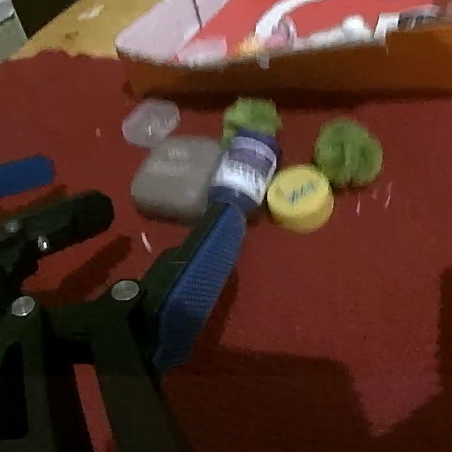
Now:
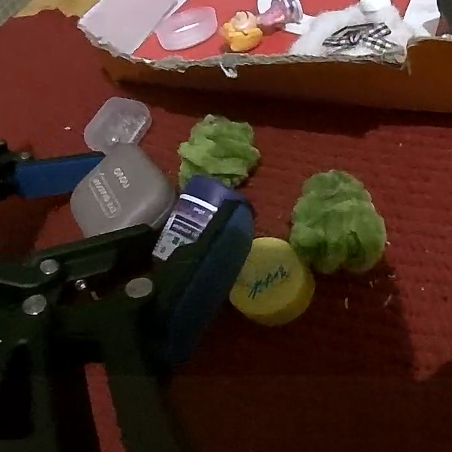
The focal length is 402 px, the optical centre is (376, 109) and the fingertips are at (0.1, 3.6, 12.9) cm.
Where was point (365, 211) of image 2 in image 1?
[367, 140]
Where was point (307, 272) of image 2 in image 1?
[329, 186]
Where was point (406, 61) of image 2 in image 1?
[385, 45]
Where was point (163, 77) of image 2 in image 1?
[195, 82]
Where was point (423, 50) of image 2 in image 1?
[395, 37]
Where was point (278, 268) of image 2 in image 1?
[308, 182]
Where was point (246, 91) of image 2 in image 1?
[262, 87]
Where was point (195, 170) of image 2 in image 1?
[238, 130]
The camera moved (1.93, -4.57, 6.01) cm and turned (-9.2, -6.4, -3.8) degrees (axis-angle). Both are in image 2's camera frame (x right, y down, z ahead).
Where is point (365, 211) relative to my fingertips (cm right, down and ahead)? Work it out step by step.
Same point in image 1: (367, 140)
Lens distortion: small
With the camera's turn undone = (367, 140) rotated by (9.2, 6.4, 3.8) degrees = (412, 76)
Disparity in y = 76 - 211 = -135 px
Pixels from centre = 76 - 109 = -33 px
Depth = (focal length * move down - pixels from centre * move ahead) / disparity = (402 * (-4.57) - (-33) * 6.01) / (-135) = (-1837.14 - (-198.33)) / (-135) = -1638.81 / (-135) = 12.1 cm
Right of the camera = (x - centre x) * depth / focal length = (365 - 376) * 12.1 / 402 = -0.3 cm
Down from the camera = (y - centre y) * depth / focal length = (211 - 109) * 12.1 / 402 = 3.1 cm
Offset = (right, down, depth) - fingertips = (-0.3, 3.1, 12.1) - (0.1, 3.6, 12.9) = (-0.4, -0.5, -0.8) cm
If I closed now, would that point be between the fingertips? yes
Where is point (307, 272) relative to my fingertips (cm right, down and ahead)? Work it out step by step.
Same point in image 1: (329, 186)
Lens distortion: large, but it has little effect on this depth
With the camera's turn undone = (329, 186) rotated by (9.2, 6.4, 3.8) degrees = (372, 118)
Disparity in y = 118 - 272 = -154 px
Pixels from centre = 118 - 109 = 9 px
Depth = (focal length * move down - pixels from centre * move ahead) / disparity = (402 * (-4.57) - 9 * 6.01) / (-154) = (-1837.14 - 54.09) / (-154) = -1891.23 / (-154) = 12.3 cm
Right of the camera: about -2.2 cm
Down from the camera: about 5.4 cm
Offset = (right, down, depth) - fingertips = (-2.2, 5.4, 12.3) - (0.1, 3.6, 12.9) = (-2.3, 1.8, -0.6) cm
If I closed now, would that point be between the fingertips? maybe
